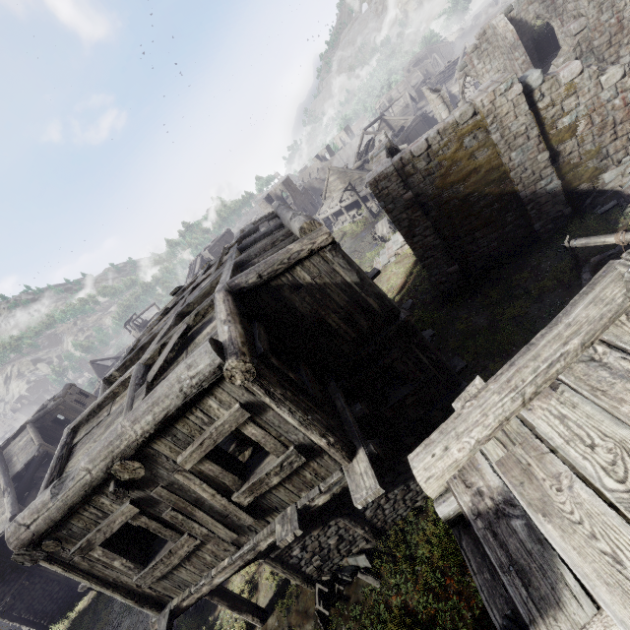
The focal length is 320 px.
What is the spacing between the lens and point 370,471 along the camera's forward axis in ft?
15.9

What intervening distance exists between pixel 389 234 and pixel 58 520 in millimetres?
27906

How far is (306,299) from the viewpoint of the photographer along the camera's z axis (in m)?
6.66

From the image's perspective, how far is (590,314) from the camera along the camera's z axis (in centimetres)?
245

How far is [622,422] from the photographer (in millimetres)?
1986

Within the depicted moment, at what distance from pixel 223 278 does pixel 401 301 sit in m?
15.2

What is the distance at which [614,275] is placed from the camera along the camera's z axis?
2.42 m

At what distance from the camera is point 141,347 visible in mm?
8781

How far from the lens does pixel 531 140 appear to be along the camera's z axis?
38.4 feet

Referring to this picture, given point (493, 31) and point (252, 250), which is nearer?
point (252, 250)

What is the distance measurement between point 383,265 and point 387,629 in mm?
21491

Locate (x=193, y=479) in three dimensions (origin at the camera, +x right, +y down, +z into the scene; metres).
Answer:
(-1.89, 2.57, 4.90)

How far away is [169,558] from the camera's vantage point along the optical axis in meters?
5.31

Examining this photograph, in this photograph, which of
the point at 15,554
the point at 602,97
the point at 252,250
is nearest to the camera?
the point at 15,554

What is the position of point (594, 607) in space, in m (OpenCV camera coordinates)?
(1.48, 1.55, 1.67)

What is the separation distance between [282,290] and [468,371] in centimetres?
885

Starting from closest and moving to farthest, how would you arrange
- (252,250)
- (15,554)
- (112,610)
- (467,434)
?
(467,434) < (15,554) < (252,250) < (112,610)

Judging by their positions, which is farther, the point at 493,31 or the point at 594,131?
the point at 493,31

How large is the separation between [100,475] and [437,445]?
15.4ft

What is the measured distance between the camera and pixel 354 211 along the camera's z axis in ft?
126

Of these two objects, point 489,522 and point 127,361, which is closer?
point 489,522

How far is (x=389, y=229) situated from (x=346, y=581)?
25207 millimetres

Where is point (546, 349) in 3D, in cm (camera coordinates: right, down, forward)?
(188, 28, 256)
